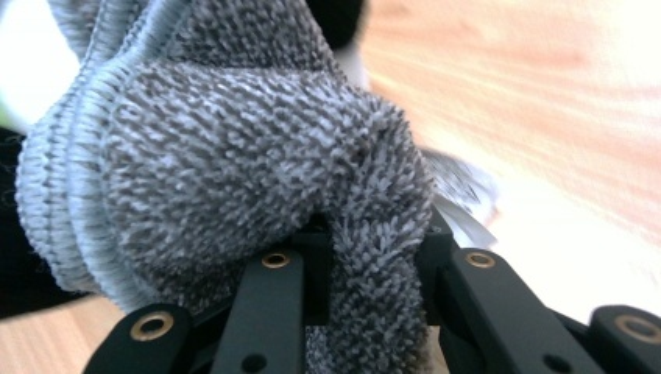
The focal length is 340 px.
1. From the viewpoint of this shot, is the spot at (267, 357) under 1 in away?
No
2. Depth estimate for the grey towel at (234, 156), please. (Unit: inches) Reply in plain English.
Depth: 2.6 in.
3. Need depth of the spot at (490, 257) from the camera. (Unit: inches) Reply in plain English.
It's roughly 2.9 in from the lens.
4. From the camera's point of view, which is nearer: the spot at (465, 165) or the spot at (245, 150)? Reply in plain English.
the spot at (245, 150)
